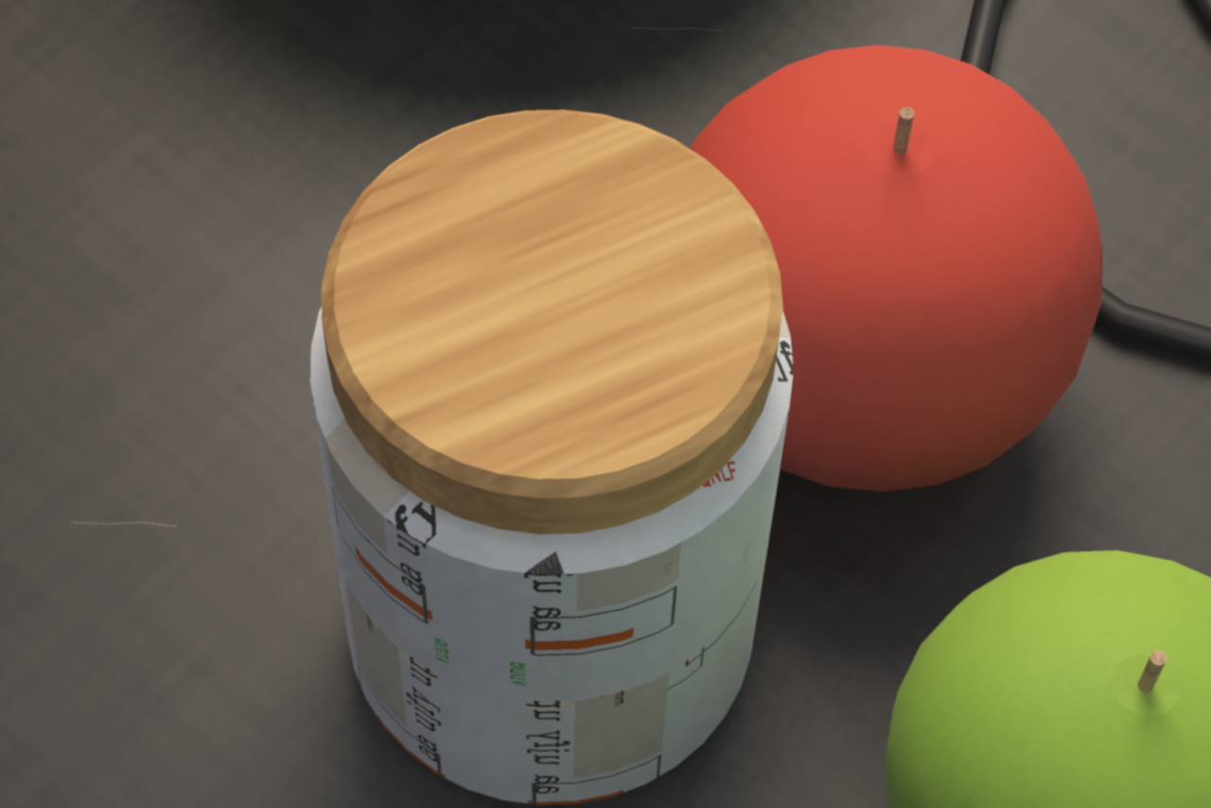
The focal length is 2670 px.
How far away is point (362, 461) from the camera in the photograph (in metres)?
0.40

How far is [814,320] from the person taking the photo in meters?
0.45

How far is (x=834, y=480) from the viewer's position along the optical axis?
18.87 inches

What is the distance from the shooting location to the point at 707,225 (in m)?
0.40

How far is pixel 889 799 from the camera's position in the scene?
44.4 centimetres

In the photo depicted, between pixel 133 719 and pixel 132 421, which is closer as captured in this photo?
pixel 133 719

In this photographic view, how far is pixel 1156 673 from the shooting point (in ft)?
1.34

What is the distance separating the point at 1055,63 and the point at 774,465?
0.18 m

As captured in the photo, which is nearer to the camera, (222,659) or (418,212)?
(418,212)

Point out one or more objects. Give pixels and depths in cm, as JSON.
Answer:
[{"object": "jar", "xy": [551, 448], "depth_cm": 38.0}]

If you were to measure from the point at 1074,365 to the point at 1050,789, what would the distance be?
3.67 inches

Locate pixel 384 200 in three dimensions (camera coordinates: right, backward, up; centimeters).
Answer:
(-3.3, -40.1, 3.1)

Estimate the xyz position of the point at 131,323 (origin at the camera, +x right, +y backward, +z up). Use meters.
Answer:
(-0.093, -0.525, 0.016)

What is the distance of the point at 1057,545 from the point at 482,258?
157 millimetres

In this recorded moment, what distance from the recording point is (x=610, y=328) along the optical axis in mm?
390

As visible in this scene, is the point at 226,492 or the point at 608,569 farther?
the point at 226,492

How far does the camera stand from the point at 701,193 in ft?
1.32

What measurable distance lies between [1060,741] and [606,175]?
11.2cm
